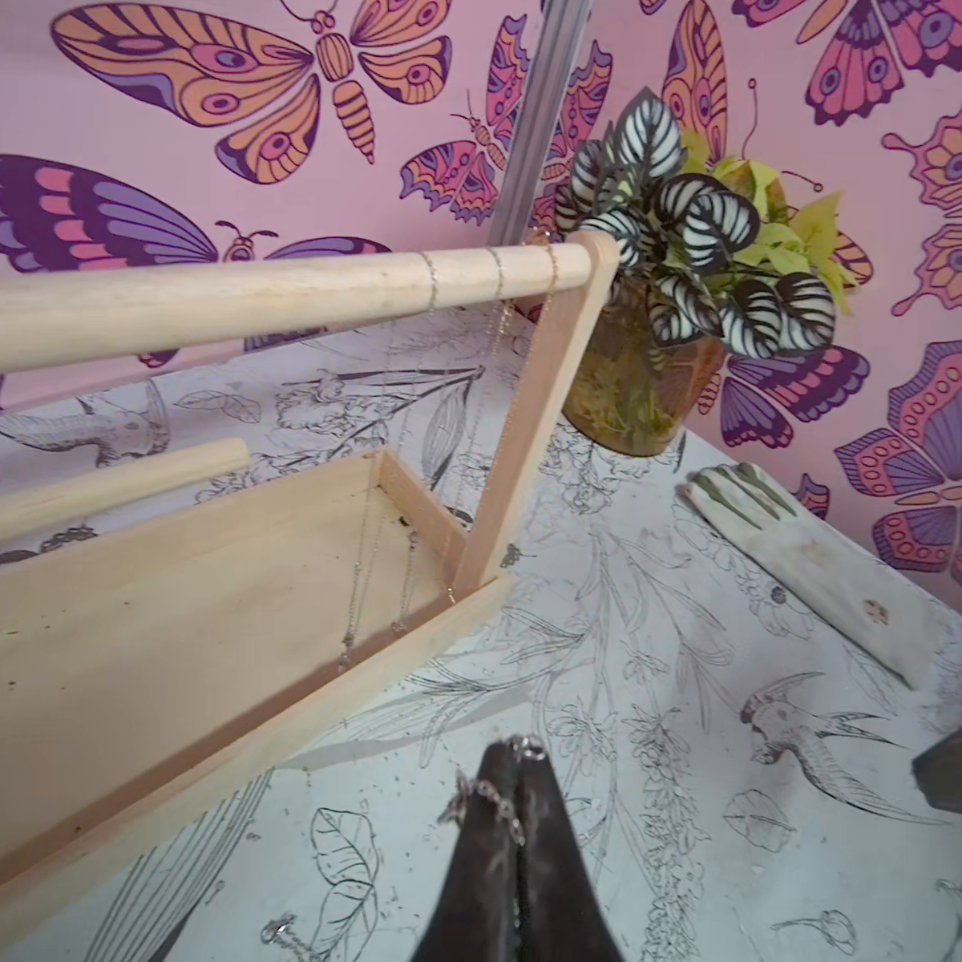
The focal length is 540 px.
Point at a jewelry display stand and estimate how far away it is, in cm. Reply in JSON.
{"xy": [44, 709], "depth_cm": 26.7}
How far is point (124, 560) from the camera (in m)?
0.320
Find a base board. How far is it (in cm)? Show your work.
Position in the image: (119, 672)
Endpoints: (104, 535), (197, 813)
Apparent span = √((197 − 104)² + (813 − 535)²) = 293 px
Physical span ≈ 15.7 cm
Depth = focal length × physical span / apparent span = 540 × 15.7 / 293 = 28.9 cm
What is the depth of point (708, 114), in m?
0.590
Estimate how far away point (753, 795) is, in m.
0.351
